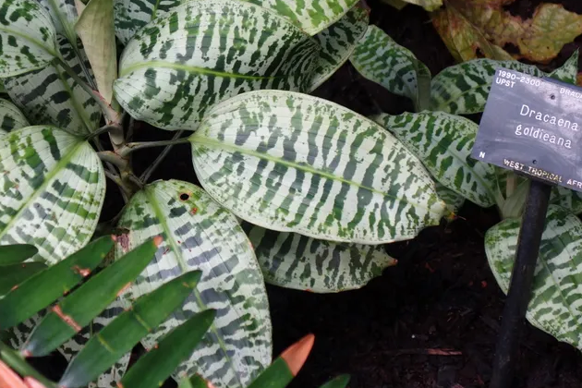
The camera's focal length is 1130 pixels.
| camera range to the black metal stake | 763 mm |
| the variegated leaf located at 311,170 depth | 719 mm |
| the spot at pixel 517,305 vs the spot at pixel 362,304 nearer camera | the spot at pixel 517,305 |
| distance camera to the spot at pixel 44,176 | 713 mm |
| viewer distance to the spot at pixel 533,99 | 698 mm |
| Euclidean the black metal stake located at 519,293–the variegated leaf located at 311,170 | 174 mm |
